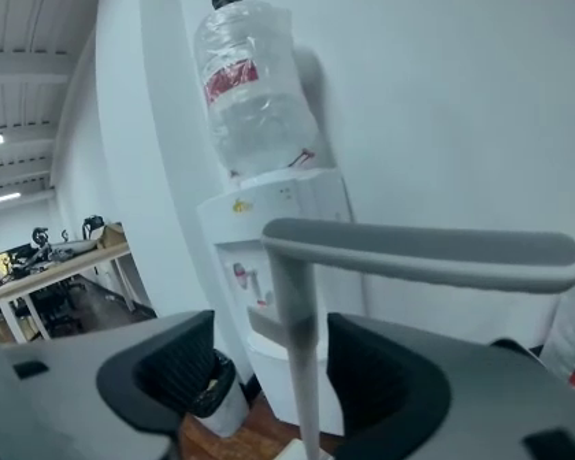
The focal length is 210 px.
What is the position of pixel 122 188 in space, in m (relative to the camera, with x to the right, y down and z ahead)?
(-0.732, -0.176, 0.738)

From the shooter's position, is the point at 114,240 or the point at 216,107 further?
the point at 114,240

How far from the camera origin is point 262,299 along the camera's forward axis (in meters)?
0.493

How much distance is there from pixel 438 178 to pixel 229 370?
0.883m

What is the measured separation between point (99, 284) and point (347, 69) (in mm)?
4067

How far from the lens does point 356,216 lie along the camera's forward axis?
600 millimetres

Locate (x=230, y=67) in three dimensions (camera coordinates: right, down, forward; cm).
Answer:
(-11.7, -34.6, 35.1)

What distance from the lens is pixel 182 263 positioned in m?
0.652

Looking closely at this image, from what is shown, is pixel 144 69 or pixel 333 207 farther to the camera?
pixel 144 69

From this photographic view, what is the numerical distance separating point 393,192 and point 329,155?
212 mm

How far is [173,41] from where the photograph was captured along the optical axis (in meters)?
0.571

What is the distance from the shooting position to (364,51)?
1.447 ft

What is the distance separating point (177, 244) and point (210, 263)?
0.131 m

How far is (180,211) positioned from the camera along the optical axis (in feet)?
1.963

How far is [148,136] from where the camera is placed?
0.555 metres

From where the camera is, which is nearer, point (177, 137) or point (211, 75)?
point (211, 75)

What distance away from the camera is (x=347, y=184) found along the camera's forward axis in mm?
583

